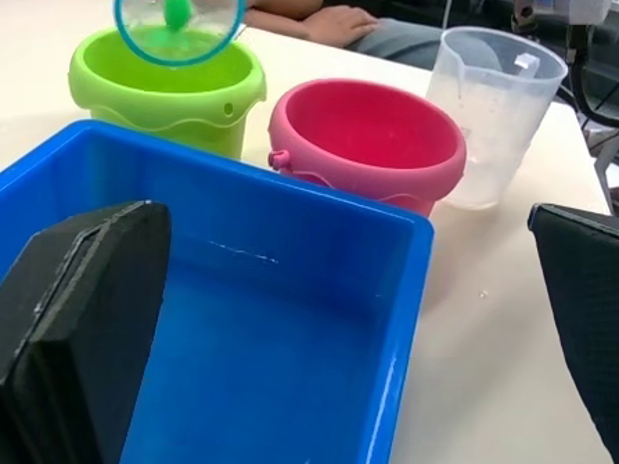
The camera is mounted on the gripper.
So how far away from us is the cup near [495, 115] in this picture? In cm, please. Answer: 38.1 centimeters.
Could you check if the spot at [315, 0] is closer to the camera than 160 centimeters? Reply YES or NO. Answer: YES.
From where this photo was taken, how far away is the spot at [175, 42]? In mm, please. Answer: 324 millimeters.
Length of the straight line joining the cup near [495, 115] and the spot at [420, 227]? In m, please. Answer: 0.158 meters.
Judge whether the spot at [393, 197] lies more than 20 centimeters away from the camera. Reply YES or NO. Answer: YES.
